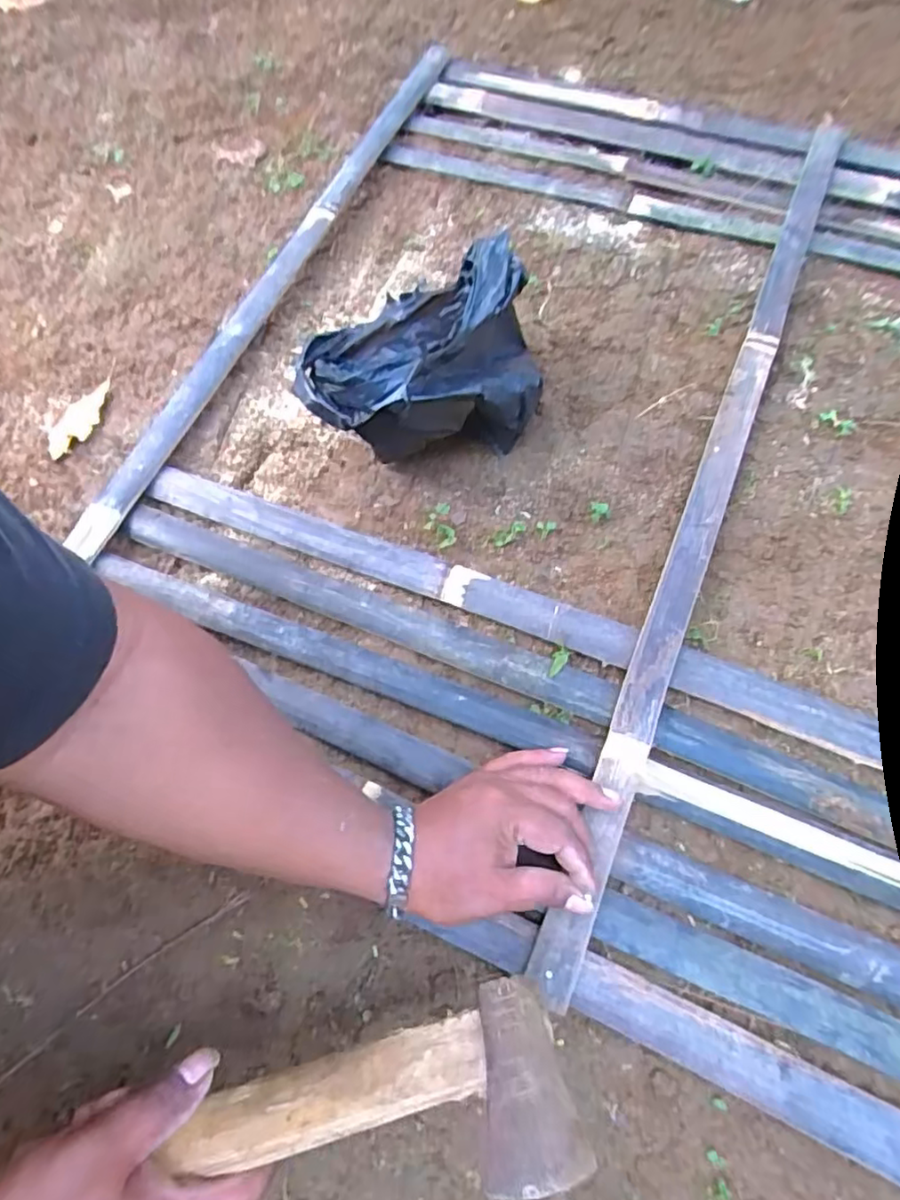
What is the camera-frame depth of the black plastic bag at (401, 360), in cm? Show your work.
Edges: (293, 378), (542, 378)
True size across the line of sight ≈ 20.8 cm
Apparent size = 542 − 293 = 249 px
Focal length ≈ 620 px
Depth = focal length × true size ÷ apparent size = 620 × 20.8 ÷ 249 = 51.8 cm
